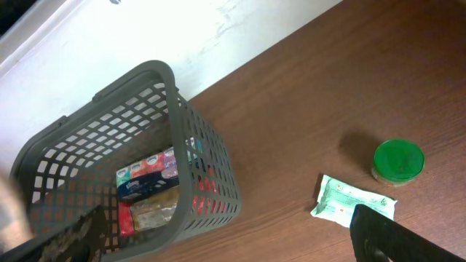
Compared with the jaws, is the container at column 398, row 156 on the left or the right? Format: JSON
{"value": "right"}
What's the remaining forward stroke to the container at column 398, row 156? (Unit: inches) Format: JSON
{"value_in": 10}
